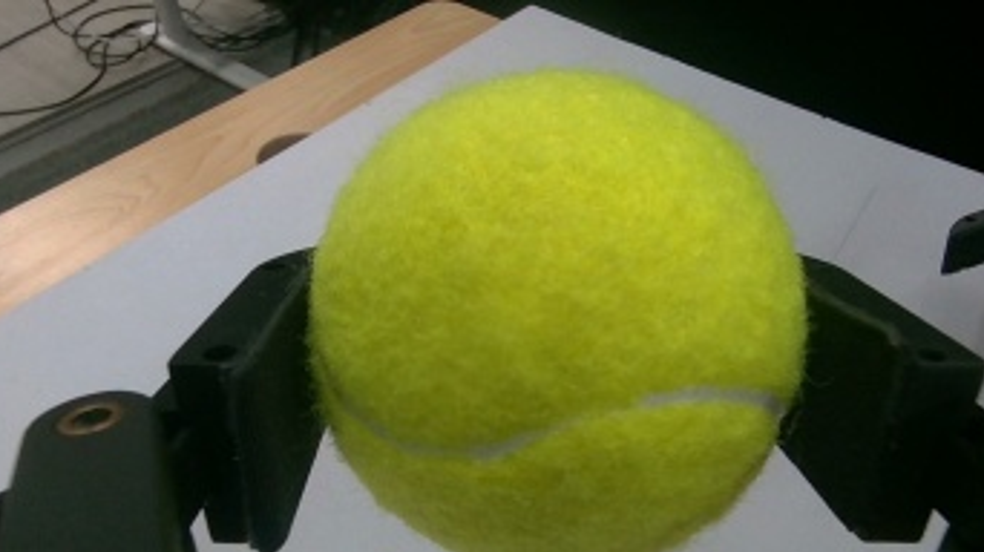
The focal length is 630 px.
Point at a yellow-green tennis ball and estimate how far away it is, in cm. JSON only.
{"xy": [556, 309], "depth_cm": 6.9}
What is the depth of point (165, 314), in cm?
29.2
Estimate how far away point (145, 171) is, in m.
0.392
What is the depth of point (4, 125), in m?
1.517
